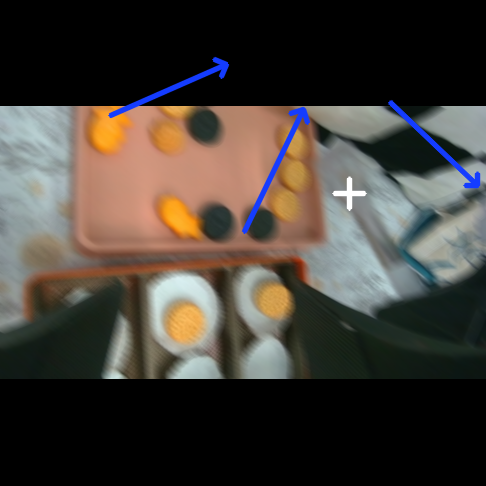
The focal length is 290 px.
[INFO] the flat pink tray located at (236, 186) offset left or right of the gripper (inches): 1.4 right
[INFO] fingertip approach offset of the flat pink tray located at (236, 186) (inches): 9.4
